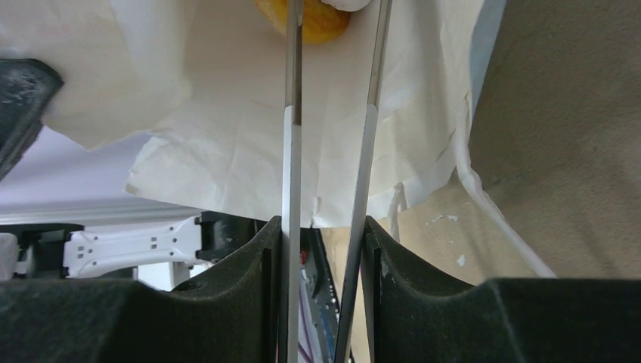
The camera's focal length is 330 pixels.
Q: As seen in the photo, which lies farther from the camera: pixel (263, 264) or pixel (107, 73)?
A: pixel (107, 73)
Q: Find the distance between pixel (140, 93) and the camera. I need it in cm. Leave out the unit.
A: 17.5
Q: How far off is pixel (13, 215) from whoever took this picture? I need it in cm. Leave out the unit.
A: 74.2
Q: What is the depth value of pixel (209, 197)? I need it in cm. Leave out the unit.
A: 18.9
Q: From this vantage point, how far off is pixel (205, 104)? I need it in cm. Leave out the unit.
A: 19.8
